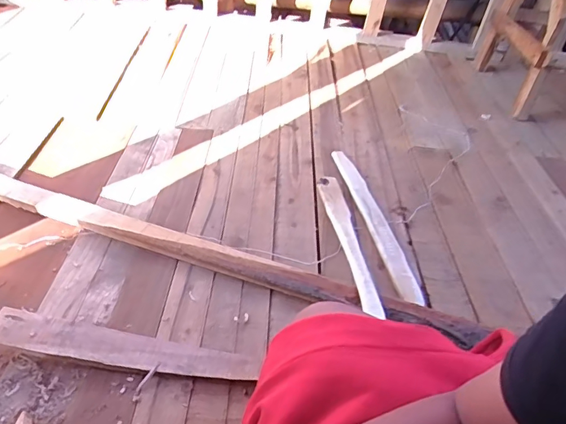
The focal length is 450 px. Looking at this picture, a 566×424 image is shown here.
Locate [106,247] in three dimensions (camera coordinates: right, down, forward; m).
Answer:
(-0.331, 0.066, 0.827)

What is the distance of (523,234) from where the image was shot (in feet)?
3.241

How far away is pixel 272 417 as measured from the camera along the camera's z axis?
0.483 metres

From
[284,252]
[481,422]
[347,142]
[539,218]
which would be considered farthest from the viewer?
[347,142]

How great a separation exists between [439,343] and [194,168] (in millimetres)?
704

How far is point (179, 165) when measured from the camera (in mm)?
1030

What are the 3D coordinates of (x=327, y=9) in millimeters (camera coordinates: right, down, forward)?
(175, -810, 1803)

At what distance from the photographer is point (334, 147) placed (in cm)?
119.7

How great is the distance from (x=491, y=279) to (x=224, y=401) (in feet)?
1.805

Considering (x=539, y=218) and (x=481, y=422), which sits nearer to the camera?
(x=481, y=422)

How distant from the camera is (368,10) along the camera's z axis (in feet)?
6.111

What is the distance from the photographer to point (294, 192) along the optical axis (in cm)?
99.9

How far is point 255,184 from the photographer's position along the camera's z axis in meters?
1.019

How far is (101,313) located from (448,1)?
159.7cm

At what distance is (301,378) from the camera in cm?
49.0

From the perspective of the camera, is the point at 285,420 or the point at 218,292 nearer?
the point at 285,420

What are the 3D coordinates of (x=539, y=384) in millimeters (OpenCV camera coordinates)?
(169, 114, 304)

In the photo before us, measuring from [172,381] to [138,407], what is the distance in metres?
0.056

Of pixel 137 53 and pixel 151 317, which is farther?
pixel 137 53

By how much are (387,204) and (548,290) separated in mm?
343

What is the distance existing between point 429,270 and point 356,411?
0.477m

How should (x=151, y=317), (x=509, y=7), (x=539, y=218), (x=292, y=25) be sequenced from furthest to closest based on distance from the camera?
1. (x=292, y=25)
2. (x=509, y=7)
3. (x=539, y=218)
4. (x=151, y=317)

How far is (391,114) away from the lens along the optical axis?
4.401 feet
